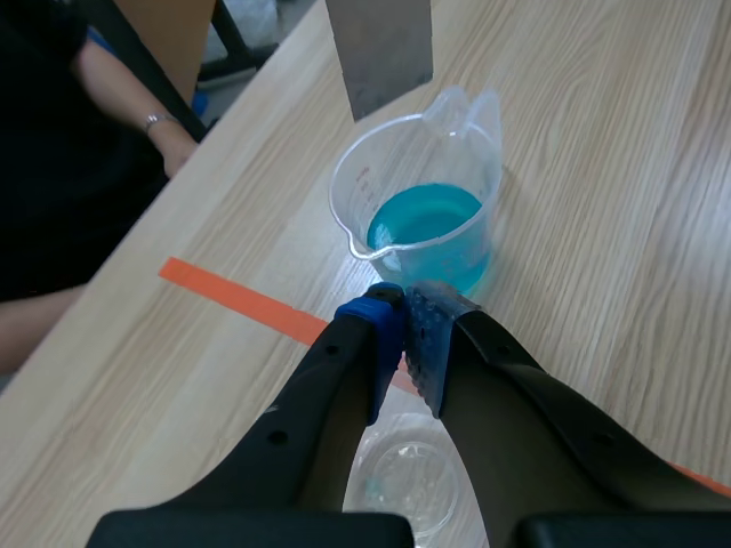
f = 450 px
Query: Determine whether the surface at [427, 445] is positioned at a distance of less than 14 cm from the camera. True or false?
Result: False
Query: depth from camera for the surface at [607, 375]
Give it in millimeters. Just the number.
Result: 250
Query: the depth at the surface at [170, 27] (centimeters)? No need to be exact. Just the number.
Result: 116
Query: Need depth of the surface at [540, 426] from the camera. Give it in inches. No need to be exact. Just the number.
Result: 3
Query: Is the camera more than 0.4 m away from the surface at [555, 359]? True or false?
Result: False
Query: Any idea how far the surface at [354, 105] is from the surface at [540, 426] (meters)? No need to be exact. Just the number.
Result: 0.22
